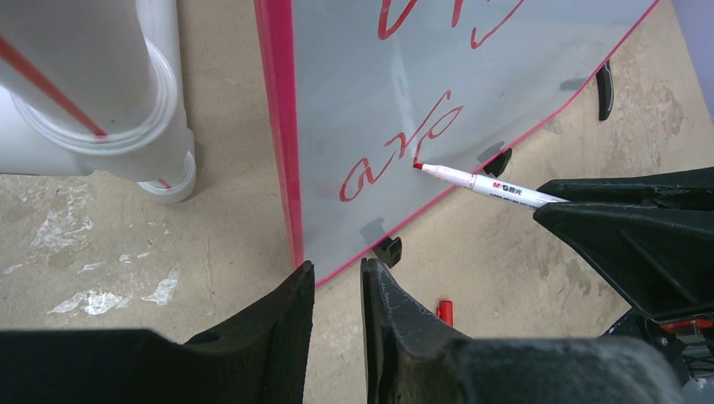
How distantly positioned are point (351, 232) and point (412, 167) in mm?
53

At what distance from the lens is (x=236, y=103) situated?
10.98 inches

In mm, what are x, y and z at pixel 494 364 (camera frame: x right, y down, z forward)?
(12, 14, 33)

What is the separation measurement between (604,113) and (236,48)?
0.44 metres

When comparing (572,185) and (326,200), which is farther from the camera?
(572,185)

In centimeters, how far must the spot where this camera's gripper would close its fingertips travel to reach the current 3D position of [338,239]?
6.1

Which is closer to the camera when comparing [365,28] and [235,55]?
[365,28]

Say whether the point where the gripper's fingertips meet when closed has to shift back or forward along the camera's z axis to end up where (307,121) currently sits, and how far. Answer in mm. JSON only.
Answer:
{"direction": "back", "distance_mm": 45}

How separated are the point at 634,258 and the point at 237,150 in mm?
260

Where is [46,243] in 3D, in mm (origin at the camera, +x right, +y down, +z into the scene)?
(-197, 24, 222)

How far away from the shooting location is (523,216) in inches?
15.25

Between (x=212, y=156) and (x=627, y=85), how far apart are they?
21.36 inches

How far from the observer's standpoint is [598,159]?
44.9 centimetres

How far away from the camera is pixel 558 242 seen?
0.40 metres

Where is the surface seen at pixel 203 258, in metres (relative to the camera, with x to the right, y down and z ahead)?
(-0.114, 0.038, 0.258)

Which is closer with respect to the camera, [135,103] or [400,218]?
[135,103]

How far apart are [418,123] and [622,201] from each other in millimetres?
115

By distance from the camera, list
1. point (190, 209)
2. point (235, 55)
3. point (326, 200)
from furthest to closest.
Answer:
point (235, 55) > point (190, 209) > point (326, 200)

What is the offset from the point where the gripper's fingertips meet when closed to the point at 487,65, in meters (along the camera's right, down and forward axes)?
(0.063, -0.086, 0.011)

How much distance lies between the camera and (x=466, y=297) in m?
0.35

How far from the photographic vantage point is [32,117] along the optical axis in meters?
0.08

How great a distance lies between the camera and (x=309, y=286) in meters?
0.12

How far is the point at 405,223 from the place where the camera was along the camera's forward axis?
1.017 feet

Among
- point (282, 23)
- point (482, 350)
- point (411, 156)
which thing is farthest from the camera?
point (411, 156)

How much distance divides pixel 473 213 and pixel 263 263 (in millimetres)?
208

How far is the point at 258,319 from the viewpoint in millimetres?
83

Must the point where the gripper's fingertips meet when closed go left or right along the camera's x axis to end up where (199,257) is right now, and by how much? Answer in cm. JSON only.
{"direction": "left", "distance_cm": 10.8}
